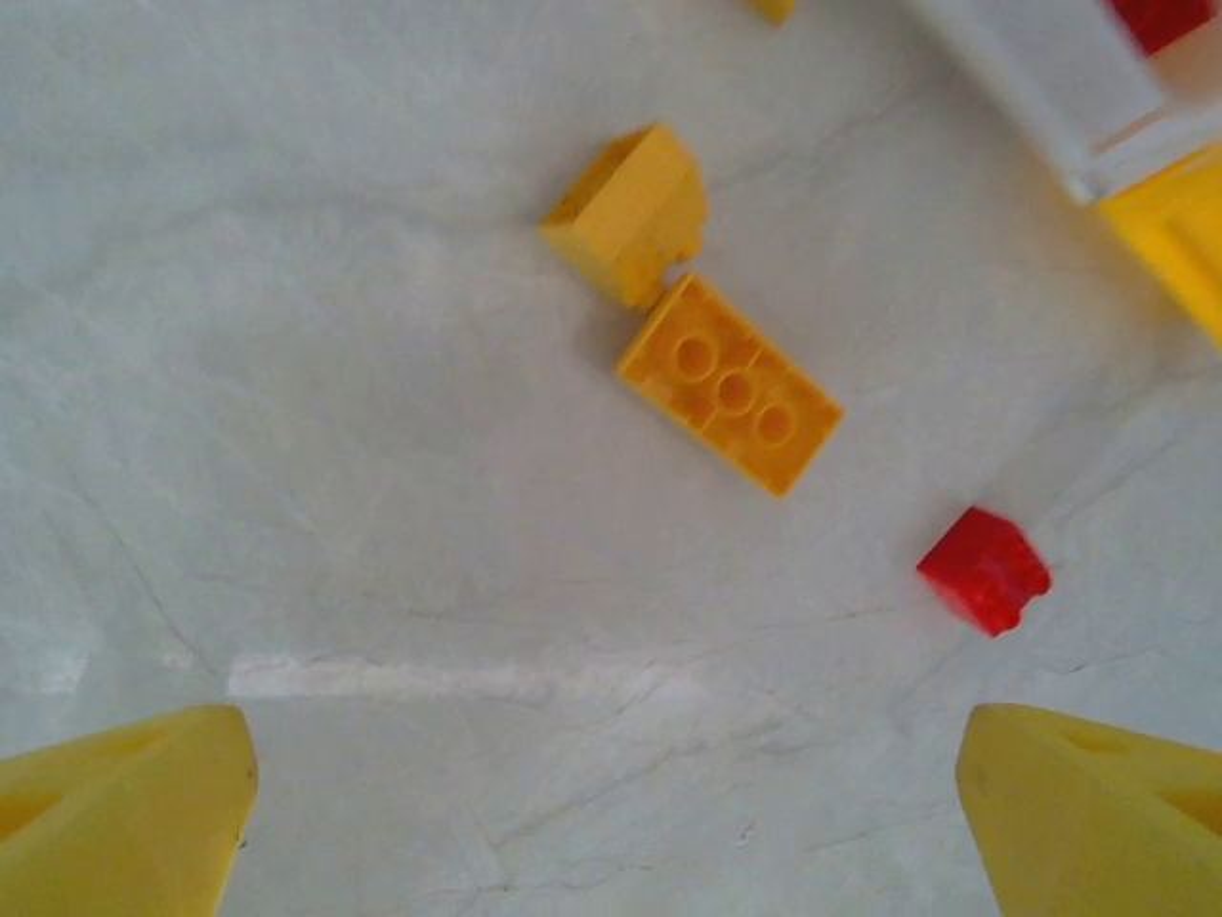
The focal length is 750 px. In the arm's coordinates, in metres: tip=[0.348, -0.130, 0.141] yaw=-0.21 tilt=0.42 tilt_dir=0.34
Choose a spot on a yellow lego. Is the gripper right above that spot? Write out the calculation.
Yellow lego: at (697, 358)
Going straight down, the gripper lands at: (444, 493)
Offset right in the image ≈ 0.065 m
Offset up in the image ≈ 0.035 m
Image right, in the arm's axes = (cos(yaw), sin(yaw)) = (cos(-0.21), sin(-0.21)) = (0.978, -0.208)
Image up, in the arm's axes = (-sin(yaw), cos(yaw)) = (0.208, 0.978)
Move = offset right × image right + offset up × image up = 0.065 × (0.978, -0.208) + 0.035 × (0.208, 0.978) = (0.071, 0.021) m
New position = tip + move = (0.348, -0.130) + (0.071, 0.021) = (0.419, -0.109) m
Distance to move = √(0.071² + 0.021²) = 0.074 m
Lined up (within 0.02 m)? 0.074 ≥ 0.02, so no
